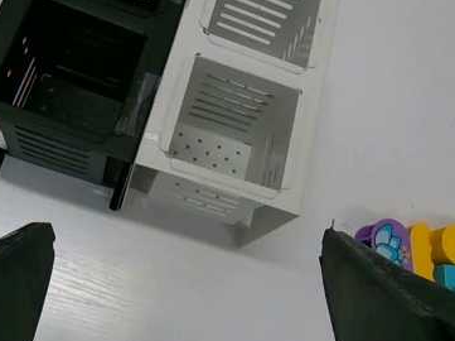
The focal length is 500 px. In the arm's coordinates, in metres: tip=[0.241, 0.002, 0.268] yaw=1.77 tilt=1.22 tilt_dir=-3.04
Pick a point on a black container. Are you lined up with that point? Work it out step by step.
Black container: pixel (62, 77)
Going straight down, the gripper lands at: (115, 305)
Gap right in the image ~ -0.057 m
Gap up in the image ~ 0.175 m
Image right, in the arm's axes = (cos(yaw), sin(yaw)) = (cos(1.77), sin(1.77)) = (-0.198, 0.980)
Image up, in the arm's axes = (-sin(yaw), cos(yaw)) = (-0.980, -0.198)
Move = gap right * image right + gap up * image up = -0.057 * (-0.198, 0.980) + 0.175 * (-0.980, -0.198) = (-0.160, -0.091) m
New position = tip + move = (0.241, 0.002) + (-0.160, -0.091) = (0.081, -0.089) m
Distance to move = sqrt((-0.160)**2 + (-0.091)**2) = 0.184 m
Lined up (within 0.02 m)? 0.184 >= 0.02, so no
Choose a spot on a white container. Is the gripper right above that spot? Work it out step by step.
White container: pixel (224, 147)
Going straight down, the gripper lands at: (115, 305)
Gap right in the image ~ 0.083 m
Gap up in the image ~ 0.132 m
Image right, in the arm's axes = (cos(yaw), sin(yaw)) = (cos(1.77), sin(1.77)) = (-0.198, 0.980)
Image up, in the arm's axes = (-sin(yaw), cos(yaw)) = (-0.980, -0.198)
Move = gap right * image right + gap up * image up = 0.083 * (-0.198, 0.980) + 0.132 * (-0.980, -0.198) = (-0.146, 0.055) m
New position = tip + move = (0.241, 0.002) + (-0.146, 0.055) = (0.095, 0.057) m
Distance to move = sqrt((-0.146)**2 + 0.055**2) = 0.156 m
Lined up (within 0.02 m)? 0.156 >= 0.02, so no
